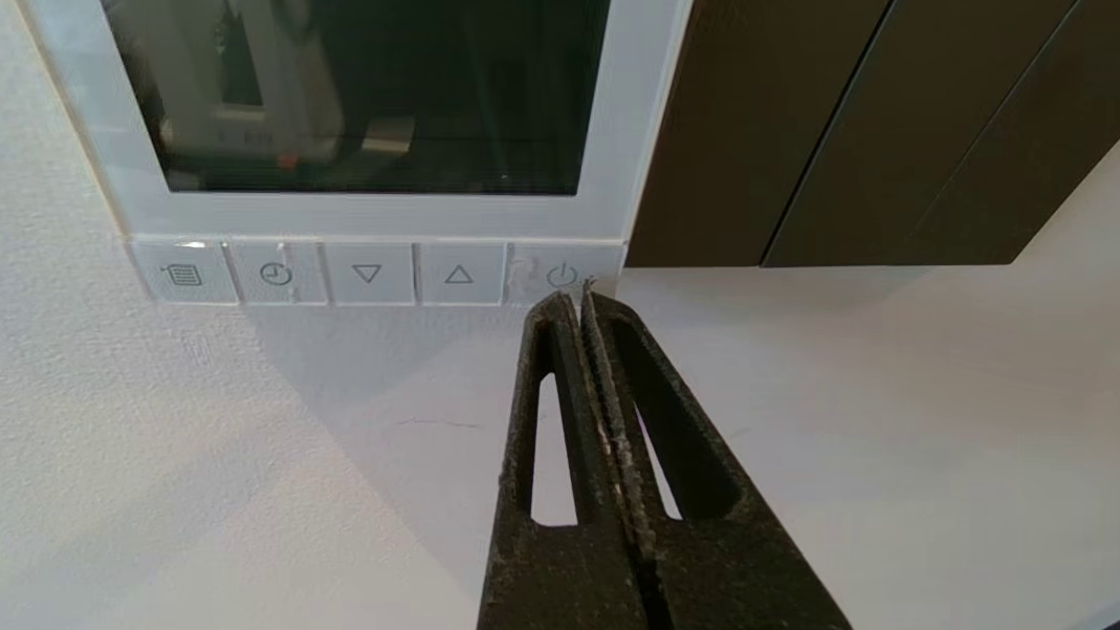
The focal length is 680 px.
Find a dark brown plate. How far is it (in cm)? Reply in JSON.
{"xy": [859, 111], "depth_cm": 10.7}
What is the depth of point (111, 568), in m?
0.23
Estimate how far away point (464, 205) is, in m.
0.11
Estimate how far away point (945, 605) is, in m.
0.30
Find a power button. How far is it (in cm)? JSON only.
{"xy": [562, 276], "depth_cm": 11.9}
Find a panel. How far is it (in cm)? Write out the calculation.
Position in the image: (639, 101)
Edge pixels: (80, 135), (657, 135)
Span in pixels = 657 - 80 = 577 px
True span ≈ 8.4 cm
Depth = focal length * true span / span in pixels = 680 * 8.4 / 577 = 9.9 cm
